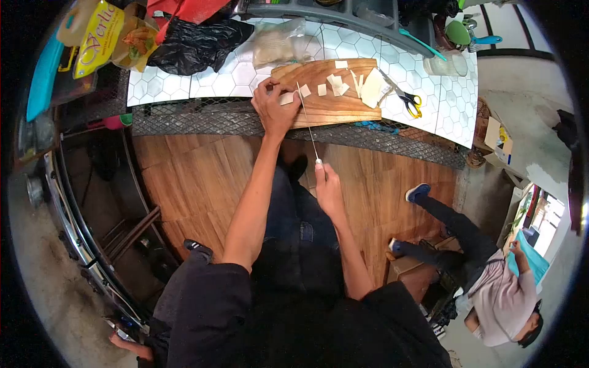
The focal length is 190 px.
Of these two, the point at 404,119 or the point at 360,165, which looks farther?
the point at 360,165

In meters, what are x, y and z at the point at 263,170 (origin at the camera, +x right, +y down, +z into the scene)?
(-0.064, -0.032, 0.369)

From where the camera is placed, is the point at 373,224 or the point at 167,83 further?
the point at 373,224

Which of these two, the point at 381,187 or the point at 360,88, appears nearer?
the point at 360,88

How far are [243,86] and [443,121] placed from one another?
622 millimetres

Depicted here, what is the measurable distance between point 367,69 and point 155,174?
1.570m

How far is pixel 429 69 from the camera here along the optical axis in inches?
15.41

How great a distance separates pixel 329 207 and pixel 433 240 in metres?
1.977

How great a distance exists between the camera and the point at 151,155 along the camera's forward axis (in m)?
1.153

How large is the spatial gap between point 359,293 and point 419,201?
1.454 m

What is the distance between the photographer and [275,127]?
402 millimetres

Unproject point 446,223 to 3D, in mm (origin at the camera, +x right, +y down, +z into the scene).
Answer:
(1607, 390, 1504)

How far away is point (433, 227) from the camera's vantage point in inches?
60.07

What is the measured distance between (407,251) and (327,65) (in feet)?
5.586

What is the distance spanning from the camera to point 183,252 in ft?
4.952

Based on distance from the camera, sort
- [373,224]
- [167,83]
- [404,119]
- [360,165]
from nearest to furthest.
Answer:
[167,83], [404,119], [360,165], [373,224]

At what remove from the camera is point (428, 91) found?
0.423 meters

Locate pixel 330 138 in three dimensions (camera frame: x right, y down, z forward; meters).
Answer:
(0.089, -0.128, 0.479)

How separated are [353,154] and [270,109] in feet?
3.252

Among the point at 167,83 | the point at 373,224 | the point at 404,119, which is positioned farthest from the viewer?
the point at 373,224

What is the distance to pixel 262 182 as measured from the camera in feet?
1.177

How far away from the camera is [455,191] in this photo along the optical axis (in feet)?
4.873

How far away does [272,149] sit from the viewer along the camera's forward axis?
0.395 metres
